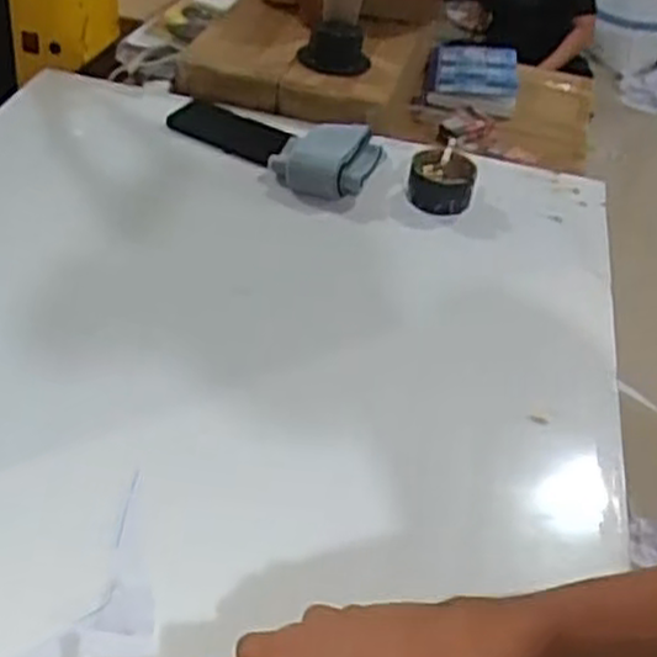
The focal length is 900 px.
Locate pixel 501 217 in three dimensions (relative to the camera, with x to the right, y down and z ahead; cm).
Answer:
(21.0, -13.5, 109.3)

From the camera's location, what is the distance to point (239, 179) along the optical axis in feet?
3.592

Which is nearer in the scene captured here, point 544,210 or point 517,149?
point 544,210

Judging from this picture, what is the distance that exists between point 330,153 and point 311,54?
0.677 feet

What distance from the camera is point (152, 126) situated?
1179 mm

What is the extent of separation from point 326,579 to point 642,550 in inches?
47.62

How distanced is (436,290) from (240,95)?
435mm

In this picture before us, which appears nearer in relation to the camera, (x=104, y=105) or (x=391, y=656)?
(x=391, y=656)

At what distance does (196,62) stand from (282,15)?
0.975 feet

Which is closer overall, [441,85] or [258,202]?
[258,202]

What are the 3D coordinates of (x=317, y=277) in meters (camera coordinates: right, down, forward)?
(-0.012, -0.057, 1.017)

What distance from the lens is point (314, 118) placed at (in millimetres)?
1195

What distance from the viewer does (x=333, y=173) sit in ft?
3.472

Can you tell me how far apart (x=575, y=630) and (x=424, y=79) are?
41.14 inches

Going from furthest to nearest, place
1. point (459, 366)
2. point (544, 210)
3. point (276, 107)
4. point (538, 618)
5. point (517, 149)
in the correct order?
point (517, 149)
point (276, 107)
point (544, 210)
point (459, 366)
point (538, 618)

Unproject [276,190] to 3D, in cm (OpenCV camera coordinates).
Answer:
(-6.2, -16.5, 107.4)

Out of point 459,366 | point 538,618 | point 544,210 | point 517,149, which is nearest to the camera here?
point 538,618

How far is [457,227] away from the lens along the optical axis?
1.070 m

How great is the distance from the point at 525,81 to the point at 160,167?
0.709m

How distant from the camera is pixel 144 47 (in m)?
1.516

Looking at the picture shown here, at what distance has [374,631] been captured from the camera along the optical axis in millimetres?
500

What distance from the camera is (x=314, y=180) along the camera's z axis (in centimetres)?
105.7

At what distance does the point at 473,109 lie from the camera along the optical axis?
147.3 cm
